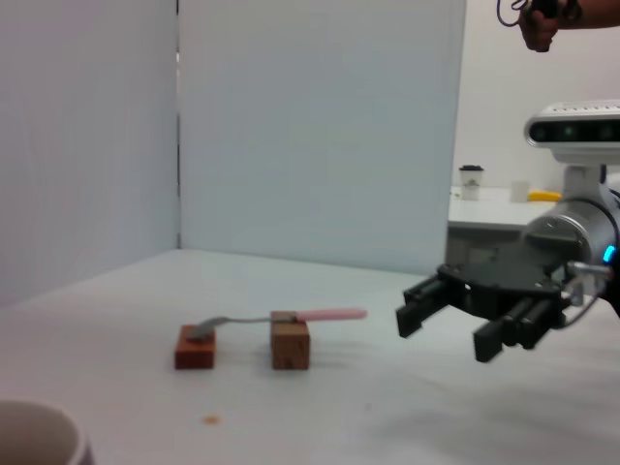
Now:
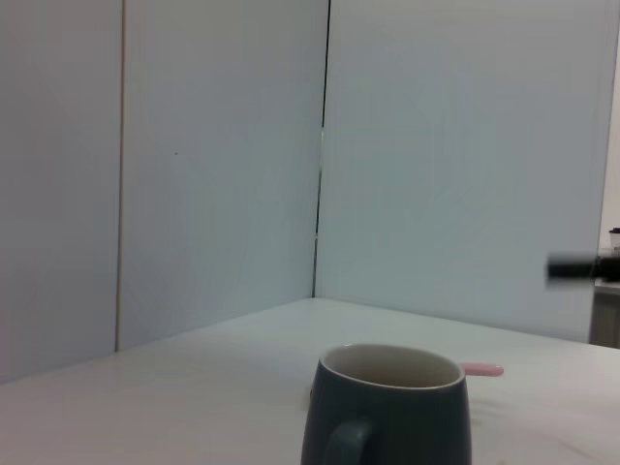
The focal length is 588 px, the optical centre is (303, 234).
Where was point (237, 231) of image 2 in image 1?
[85, 183]
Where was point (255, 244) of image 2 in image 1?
[107, 197]
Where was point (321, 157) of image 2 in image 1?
[177, 100]
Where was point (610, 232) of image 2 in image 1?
[460, 169]
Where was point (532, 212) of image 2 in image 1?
[390, 154]
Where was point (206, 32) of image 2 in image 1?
out of view
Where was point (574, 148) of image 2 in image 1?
[428, 90]
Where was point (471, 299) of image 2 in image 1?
[336, 242]
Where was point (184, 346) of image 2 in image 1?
[29, 314]
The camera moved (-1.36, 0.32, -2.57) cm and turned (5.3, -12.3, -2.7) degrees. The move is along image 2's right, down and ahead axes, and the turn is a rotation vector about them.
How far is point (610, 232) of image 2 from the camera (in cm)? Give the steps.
Same point in image 1: (460, 169)
Lens distortion: small
Without the rotation = (460, 169) rotated by (-5.3, 12.3, 2.7) degrees = (606, 232)
Shift in x = 606 - 610 = -4 px, too small to triangulate
Estimated depth ≈ 189.3 cm
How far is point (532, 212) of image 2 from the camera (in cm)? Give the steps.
Same point in image 1: (390, 154)
Lens distortion: small
Without the rotation = (390, 154) rotated by (-5.3, 12.3, 2.7) degrees = (527, 214)
Shift in x = 527 - 532 = -5 px, too small to triangulate
Estimated depth ≈ 77.1 cm
